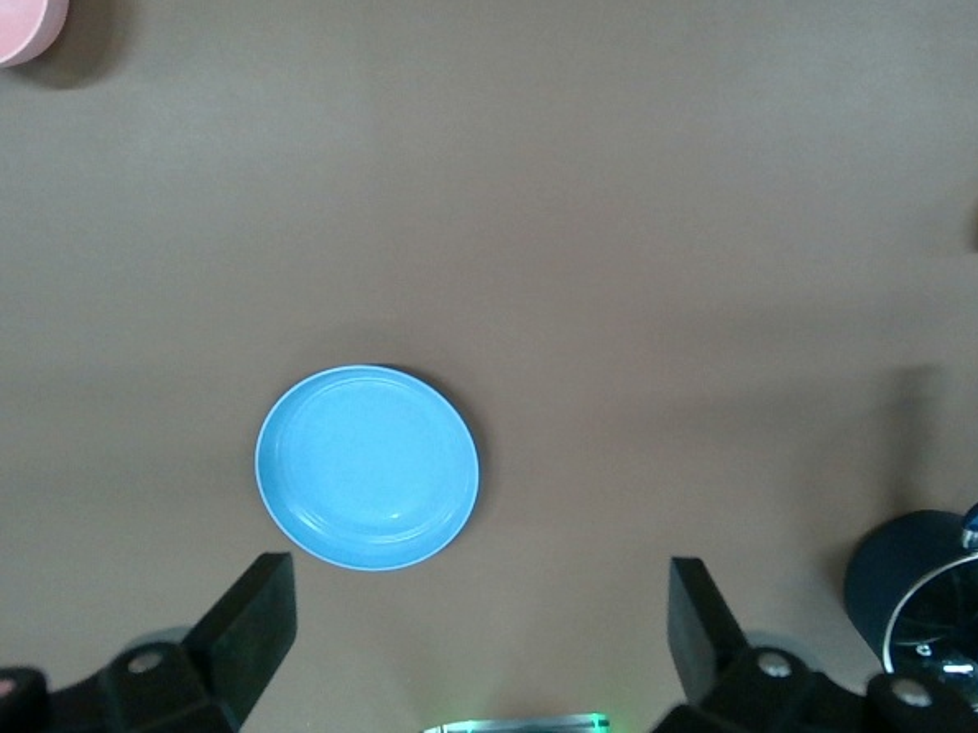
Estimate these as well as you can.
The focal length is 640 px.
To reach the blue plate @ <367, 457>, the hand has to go left.
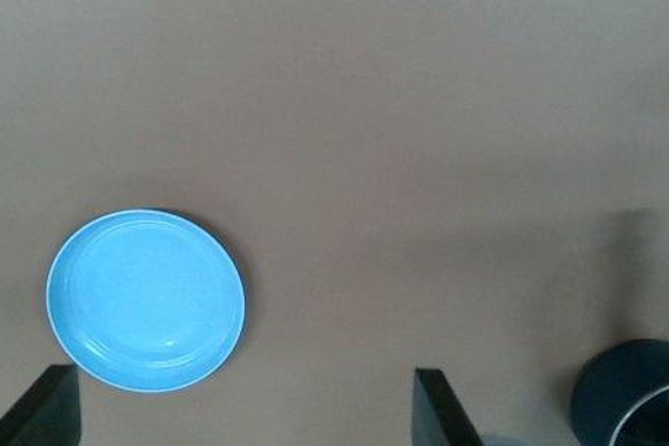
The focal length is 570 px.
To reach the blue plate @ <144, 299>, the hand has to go left.
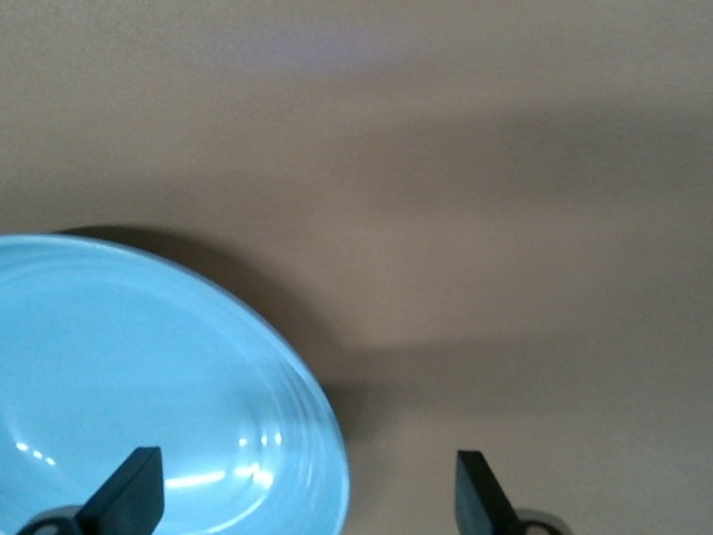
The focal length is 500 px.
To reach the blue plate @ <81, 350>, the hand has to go left.
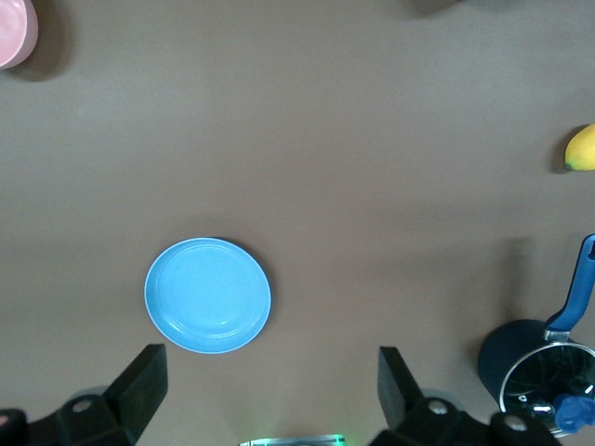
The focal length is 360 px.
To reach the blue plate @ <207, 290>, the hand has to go left.
